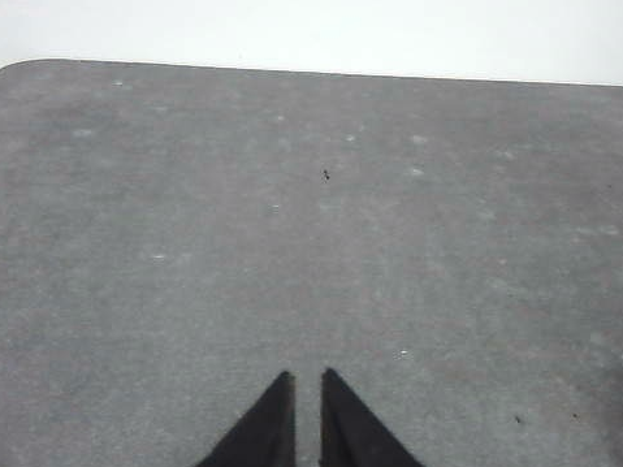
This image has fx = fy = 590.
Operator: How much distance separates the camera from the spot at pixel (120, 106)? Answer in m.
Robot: 0.584 m
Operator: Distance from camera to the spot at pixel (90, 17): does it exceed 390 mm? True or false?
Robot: True
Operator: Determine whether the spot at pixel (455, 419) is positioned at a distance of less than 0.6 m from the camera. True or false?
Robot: True
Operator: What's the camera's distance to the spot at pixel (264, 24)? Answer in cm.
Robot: 69.0 cm
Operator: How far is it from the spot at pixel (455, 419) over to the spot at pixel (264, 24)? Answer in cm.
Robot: 54.6 cm
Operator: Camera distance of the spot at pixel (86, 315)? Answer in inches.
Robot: 12.4 in
